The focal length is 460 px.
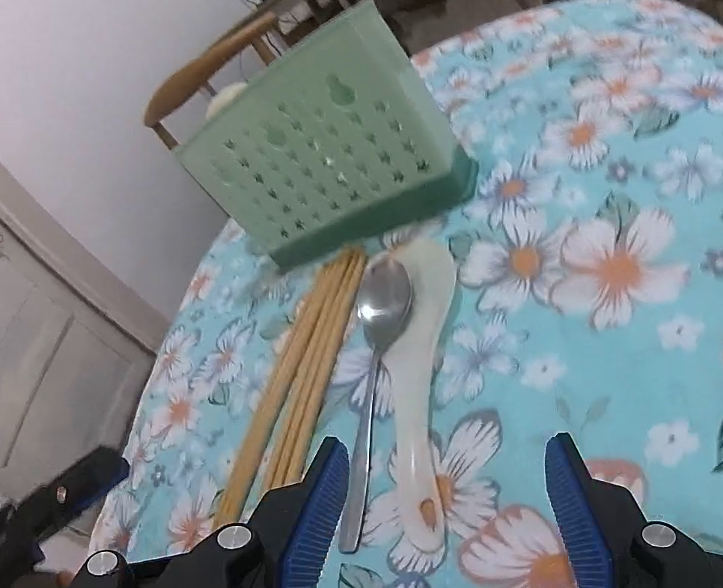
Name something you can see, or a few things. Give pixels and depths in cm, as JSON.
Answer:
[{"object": "white ceramic spoon", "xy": [418, 405], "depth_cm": 20.3}, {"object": "metal spoon", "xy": [381, 323], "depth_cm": 25.8}, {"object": "green perforated utensil holder", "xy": [321, 162], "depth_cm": 30.6}]

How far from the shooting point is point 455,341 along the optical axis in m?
0.216

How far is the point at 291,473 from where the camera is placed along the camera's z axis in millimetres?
225

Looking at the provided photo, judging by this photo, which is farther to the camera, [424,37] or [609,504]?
[424,37]

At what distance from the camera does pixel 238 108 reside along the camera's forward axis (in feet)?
0.948

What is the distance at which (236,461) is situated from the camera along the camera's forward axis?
260 mm

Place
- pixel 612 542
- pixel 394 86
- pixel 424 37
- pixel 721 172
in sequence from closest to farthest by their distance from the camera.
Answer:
pixel 612 542 → pixel 721 172 → pixel 394 86 → pixel 424 37

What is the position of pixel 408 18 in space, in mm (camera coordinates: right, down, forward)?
(120, -991, 1437)

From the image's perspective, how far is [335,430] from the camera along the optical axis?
0.227 meters

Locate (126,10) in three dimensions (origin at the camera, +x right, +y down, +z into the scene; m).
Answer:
(-1.147, -1.303, 1.626)

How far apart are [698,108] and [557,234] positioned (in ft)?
0.416

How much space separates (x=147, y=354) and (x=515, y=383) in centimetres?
189.7

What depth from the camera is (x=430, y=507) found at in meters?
0.167

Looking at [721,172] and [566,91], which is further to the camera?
[566,91]

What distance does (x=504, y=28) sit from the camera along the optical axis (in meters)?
0.429

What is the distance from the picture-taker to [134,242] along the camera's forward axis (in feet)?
5.188

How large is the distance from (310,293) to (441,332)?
0.126 meters

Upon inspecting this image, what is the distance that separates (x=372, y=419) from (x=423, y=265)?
98 millimetres
